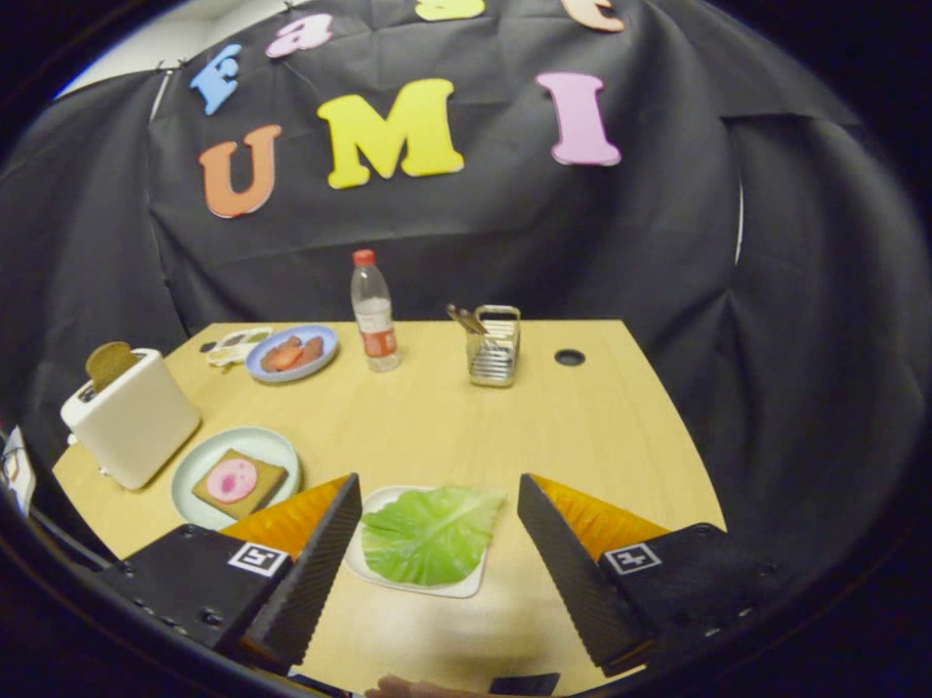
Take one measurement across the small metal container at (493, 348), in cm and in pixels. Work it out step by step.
Actual size ≈ 8.2 cm
Opposite edges: (467, 342), (518, 348)
Size in pixels = √((518 − 467)² + (348 − 342)²) = 51 px
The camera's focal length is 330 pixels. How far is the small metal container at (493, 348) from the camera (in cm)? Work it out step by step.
Distance = focal length × actual size / size in pixels = 330 × 8.2 / 51 = 53.1 cm
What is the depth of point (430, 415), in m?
0.457
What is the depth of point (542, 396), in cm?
46.7
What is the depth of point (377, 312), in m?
0.518
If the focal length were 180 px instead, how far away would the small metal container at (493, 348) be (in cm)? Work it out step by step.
Distance = focal length × actual size / size in pixels = 180 × 8.2 / 51 = 28.9 cm
